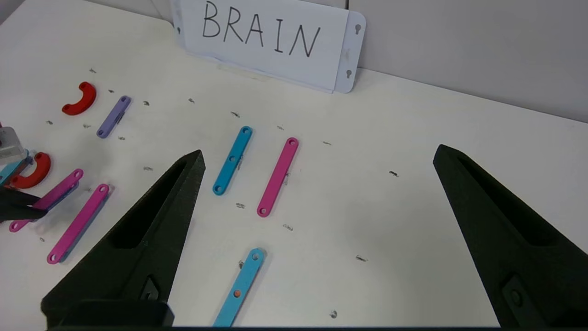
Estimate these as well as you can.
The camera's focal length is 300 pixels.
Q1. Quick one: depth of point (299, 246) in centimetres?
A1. ~39.9 centimeters

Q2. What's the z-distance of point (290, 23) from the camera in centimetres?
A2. ~45.3 centimeters

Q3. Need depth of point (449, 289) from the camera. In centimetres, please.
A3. ~35.7 centimeters

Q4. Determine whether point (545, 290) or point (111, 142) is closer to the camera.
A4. Point (545, 290)

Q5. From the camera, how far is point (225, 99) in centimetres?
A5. ~51.2 centimeters

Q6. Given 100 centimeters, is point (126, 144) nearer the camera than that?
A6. Yes

